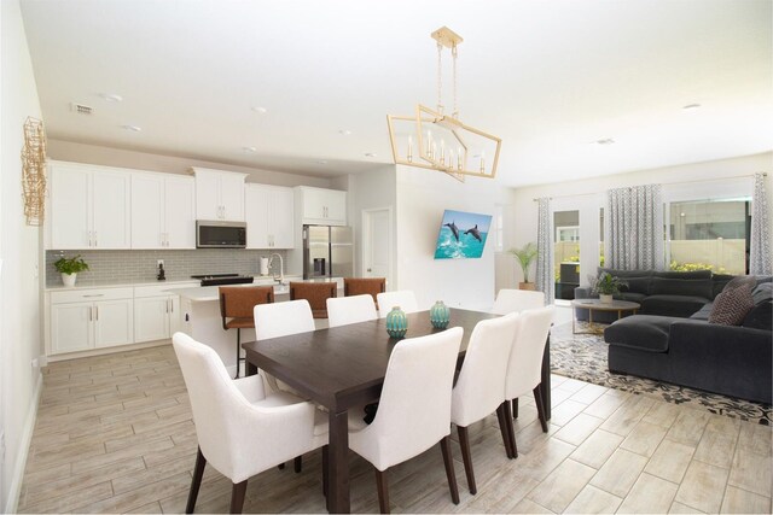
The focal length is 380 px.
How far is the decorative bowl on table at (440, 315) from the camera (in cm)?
272.1
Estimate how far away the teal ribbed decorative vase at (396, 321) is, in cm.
244.5
